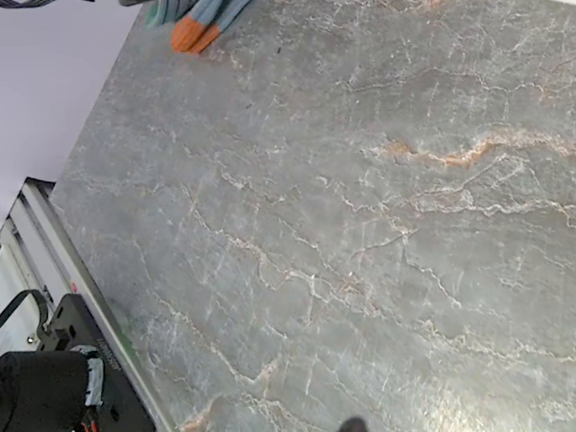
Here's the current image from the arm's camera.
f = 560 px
How far is the spot at (206,403) from me, looking through this camera?
[A] 17.8 inches [B] 37.4 inches
A
Which is nearer in depth, the spot at (543,320) or the spot at (149,290)?
[A] the spot at (149,290) [B] the spot at (543,320)
B
Depth to the spot at (82,110), please.
[A] 52.8 inches [B] 30.1 inches [C] 92.8 inches
B
Between the spot at (324,333) and the spot at (543,320), how far is it?
[A] 10.8 inches [B] 35.2 inches [C] 6.0 inches [D] 19.5 inches
C
Say the depth of the spot at (127,146).
[A] 24.7 inches [B] 52.1 inches
A
